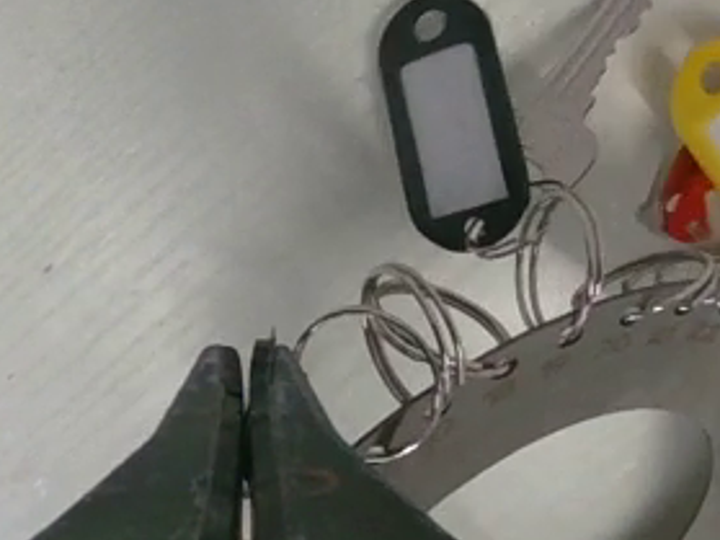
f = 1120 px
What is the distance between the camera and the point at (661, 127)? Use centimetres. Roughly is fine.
Close to 22 cm.
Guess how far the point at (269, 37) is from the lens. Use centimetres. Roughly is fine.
Close to 21 cm.
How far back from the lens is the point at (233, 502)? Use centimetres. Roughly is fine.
9 cm.
